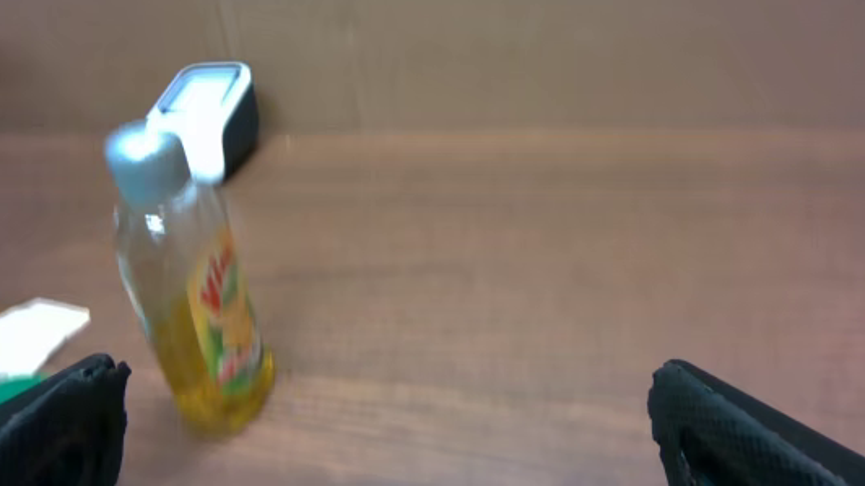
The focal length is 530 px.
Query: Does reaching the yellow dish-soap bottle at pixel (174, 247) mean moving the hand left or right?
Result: left
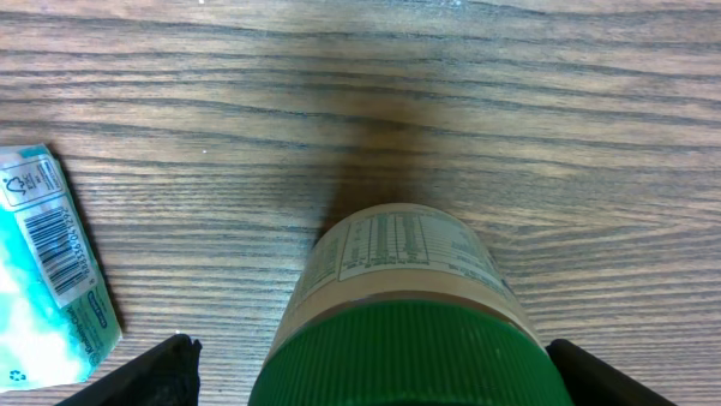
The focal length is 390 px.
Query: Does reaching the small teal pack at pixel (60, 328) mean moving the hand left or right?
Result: left
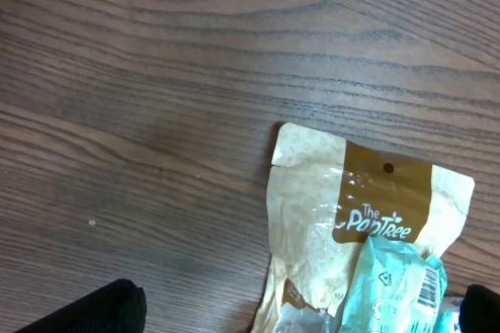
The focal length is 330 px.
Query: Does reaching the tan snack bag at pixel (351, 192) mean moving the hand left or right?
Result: right
